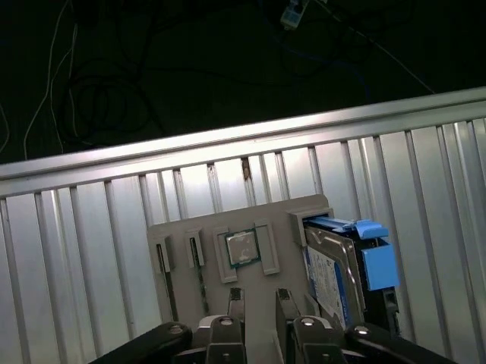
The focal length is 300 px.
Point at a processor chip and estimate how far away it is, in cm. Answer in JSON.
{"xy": [241, 246], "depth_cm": 33.0}
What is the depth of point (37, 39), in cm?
118.2
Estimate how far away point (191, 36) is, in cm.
119.4
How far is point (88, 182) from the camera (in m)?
0.344
